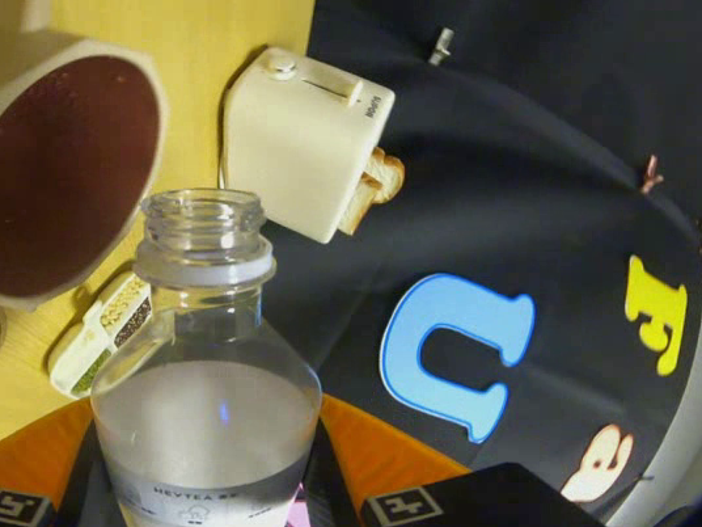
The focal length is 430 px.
[INFO] the spot at pixel (x=550, y=390) ↔ the open bottle located at (x=204, y=410) distance: 0.880 meters
[INFO] front-most of the open bottle located at (x=204, y=410), the spot at pixel (x=550, y=390): the open bottle located at (x=204, y=410)
[INFO] depth difference (the spot at pixel (x=517, y=344) farther than the spot at pixel (x=191, y=481)): 0.716 meters
